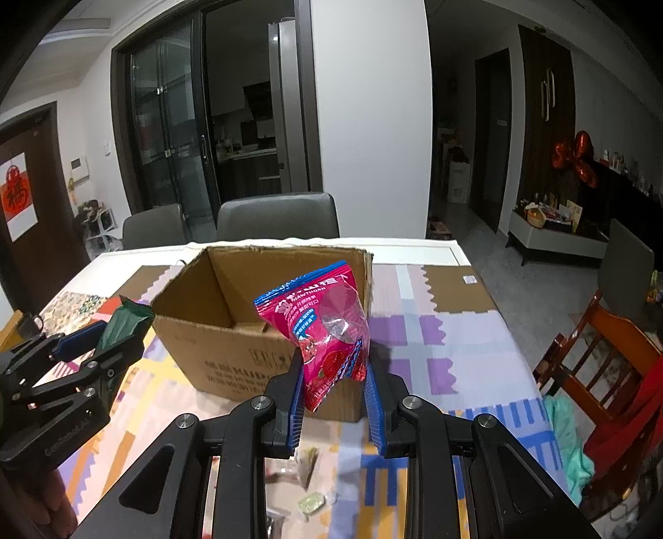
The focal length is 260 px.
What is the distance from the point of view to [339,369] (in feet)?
0.345

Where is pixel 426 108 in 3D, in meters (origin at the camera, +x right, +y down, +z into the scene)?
(0.470, -0.915, 1.030)

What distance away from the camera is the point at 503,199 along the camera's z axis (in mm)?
2176

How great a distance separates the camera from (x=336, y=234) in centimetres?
71.6

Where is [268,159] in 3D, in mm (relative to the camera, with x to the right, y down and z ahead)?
(-911, -1722, 3117)

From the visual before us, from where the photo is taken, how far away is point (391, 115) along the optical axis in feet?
3.542

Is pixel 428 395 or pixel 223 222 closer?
pixel 428 395

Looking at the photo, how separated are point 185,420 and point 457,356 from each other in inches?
14.57

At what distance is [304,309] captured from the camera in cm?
11.7

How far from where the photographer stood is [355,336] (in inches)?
4.30

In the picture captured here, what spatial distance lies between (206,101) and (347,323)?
1.783m

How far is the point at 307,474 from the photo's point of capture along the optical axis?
216 millimetres

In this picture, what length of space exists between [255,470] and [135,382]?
0.432 metres

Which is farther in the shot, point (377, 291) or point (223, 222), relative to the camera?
point (223, 222)

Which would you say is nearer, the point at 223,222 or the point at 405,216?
the point at 223,222

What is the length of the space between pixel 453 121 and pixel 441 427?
165.59 inches

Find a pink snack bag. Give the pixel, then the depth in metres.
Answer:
(327,328), 0.108 metres

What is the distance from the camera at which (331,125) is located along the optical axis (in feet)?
3.759
